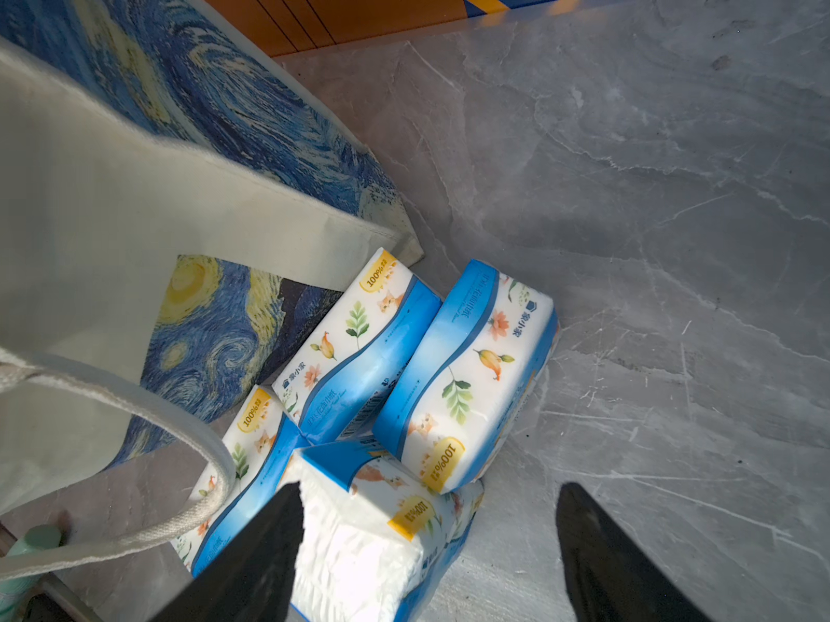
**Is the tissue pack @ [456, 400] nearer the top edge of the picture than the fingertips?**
Yes.

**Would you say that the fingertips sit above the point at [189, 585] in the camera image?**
Yes.

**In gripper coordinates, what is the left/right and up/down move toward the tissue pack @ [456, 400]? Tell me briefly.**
The gripper should go 1.5 centimeters right and 5.9 centimeters down.

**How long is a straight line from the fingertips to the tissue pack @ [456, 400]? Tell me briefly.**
Approximately 12.3 centimeters.

